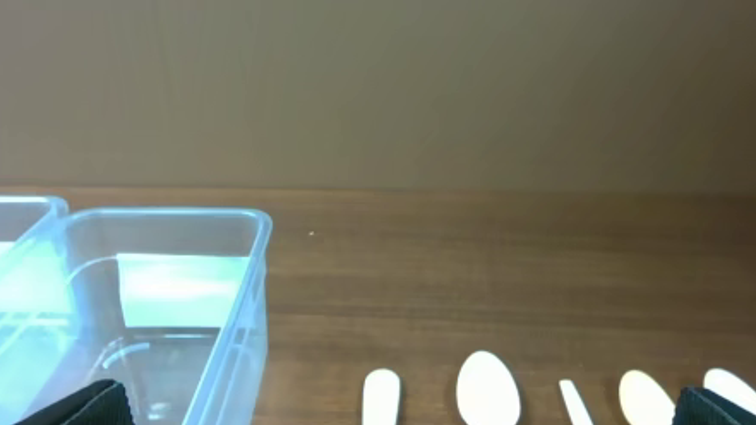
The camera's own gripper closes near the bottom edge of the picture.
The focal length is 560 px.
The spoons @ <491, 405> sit 26.4 cm from the gripper's fingertips.
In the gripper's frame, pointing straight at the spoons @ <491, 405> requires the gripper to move down.
